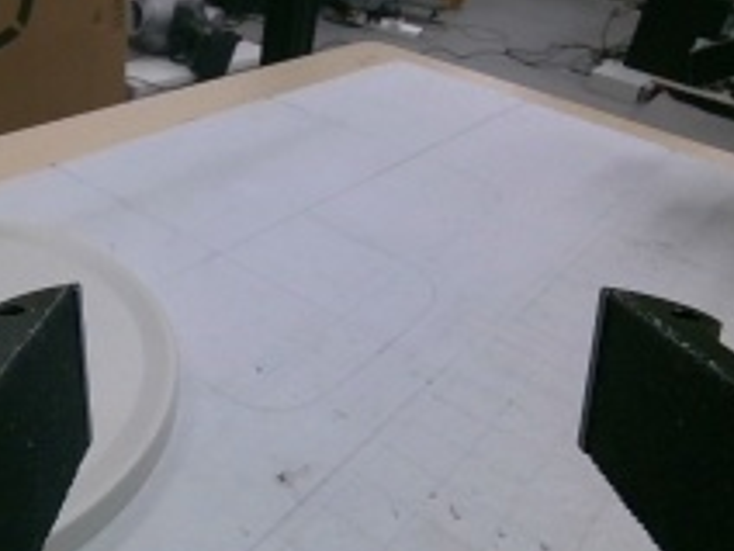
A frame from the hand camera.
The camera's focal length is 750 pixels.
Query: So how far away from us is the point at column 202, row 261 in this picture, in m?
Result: Around 0.362 metres.
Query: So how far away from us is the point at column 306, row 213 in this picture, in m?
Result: Around 0.425 metres.
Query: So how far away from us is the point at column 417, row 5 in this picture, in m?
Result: Around 4.045 metres.
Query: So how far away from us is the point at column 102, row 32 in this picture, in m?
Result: Around 1.820 metres.
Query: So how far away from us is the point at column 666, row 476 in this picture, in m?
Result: Around 0.092 metres.
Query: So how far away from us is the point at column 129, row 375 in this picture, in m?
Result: Around 0.266 metres.
